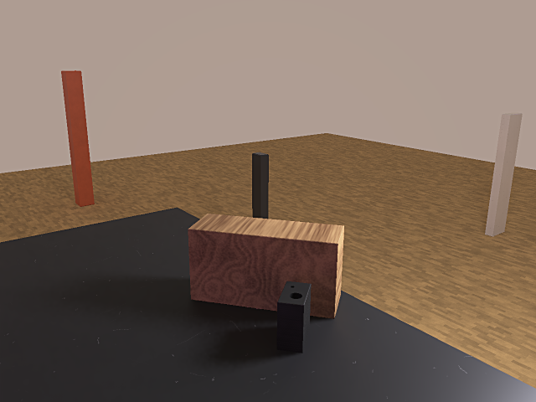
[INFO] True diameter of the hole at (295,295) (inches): 0.7
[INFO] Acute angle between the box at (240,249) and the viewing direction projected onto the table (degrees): 75
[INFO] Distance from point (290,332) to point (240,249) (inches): 6.0
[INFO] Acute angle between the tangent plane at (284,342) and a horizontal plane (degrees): 90
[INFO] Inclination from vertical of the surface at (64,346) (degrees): 90
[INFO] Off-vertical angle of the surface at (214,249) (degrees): 0
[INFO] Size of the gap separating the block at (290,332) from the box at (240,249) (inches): 1.3
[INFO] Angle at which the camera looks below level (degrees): 17
